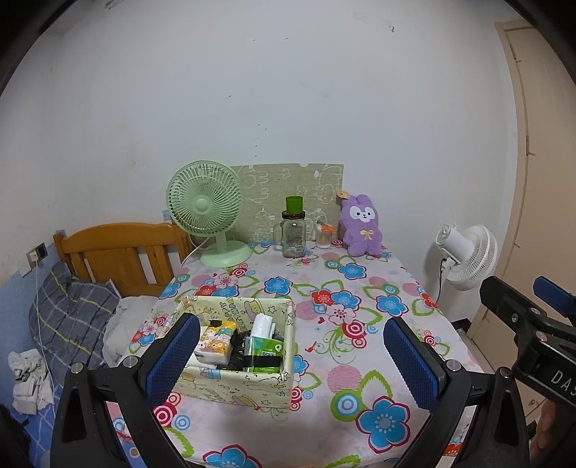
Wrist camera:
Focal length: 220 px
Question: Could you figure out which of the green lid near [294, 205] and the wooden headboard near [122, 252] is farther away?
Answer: wooden headboard

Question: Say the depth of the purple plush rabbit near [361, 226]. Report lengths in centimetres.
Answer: 68.9

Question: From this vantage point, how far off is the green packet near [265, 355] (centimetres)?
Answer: 28.9

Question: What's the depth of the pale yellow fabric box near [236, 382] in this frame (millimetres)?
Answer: 232

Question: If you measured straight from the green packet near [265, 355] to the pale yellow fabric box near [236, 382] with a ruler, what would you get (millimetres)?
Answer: 66

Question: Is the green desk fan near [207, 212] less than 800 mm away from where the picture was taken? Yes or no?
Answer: yes

